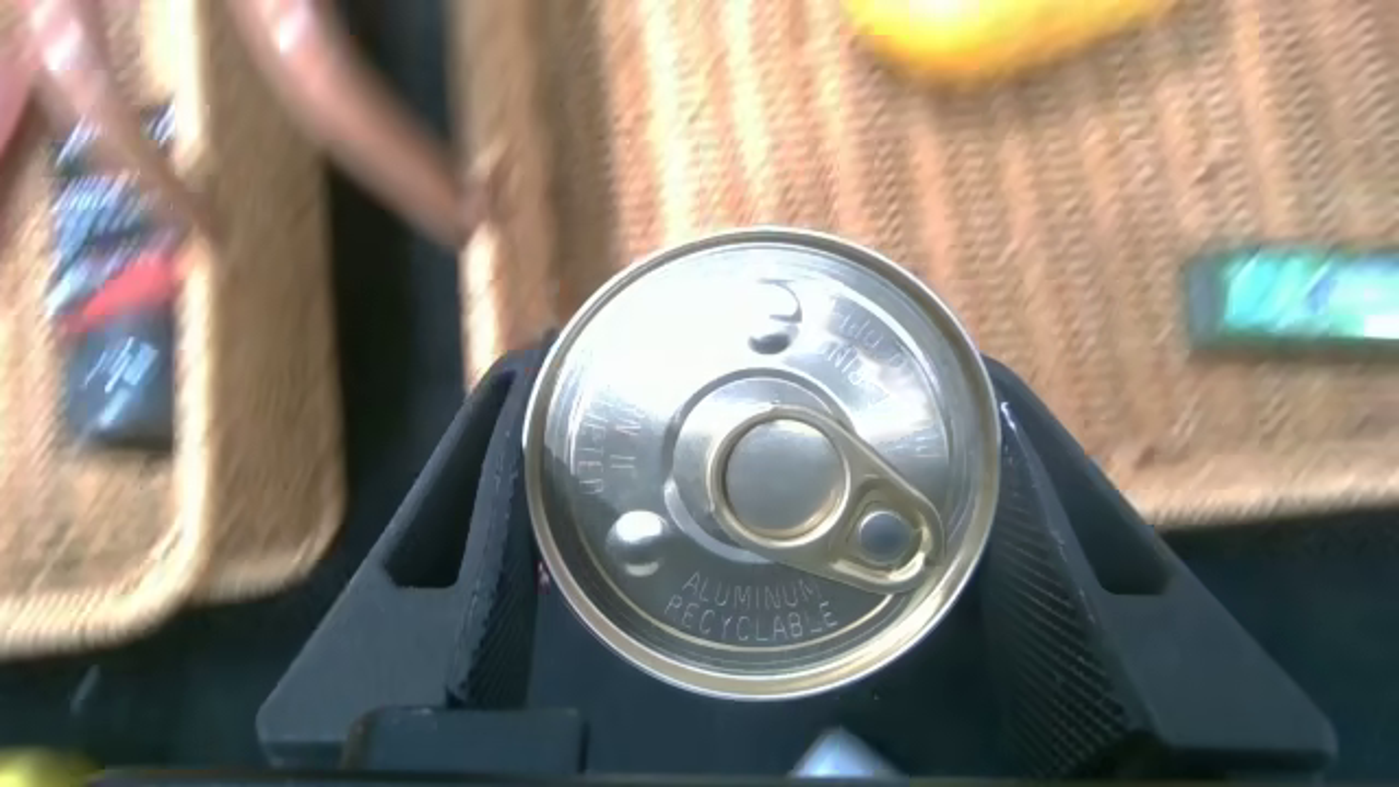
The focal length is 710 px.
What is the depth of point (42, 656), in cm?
23.8
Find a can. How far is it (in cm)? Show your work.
Position in the image: (761, 464)
Edges: (525, 463), (997, 463)
Span in pixels = 997 − 525 = 472 px
Real span ≈ 6.9 cm
Distance from the camera = focal length × real span ÷ span in pixels = 710 × 6.9 ÷ 472 = 10.4 cm
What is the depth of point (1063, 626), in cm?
8.5
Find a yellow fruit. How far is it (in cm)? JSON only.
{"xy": [976, 33], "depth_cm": 20.5}
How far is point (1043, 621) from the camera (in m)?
0.090
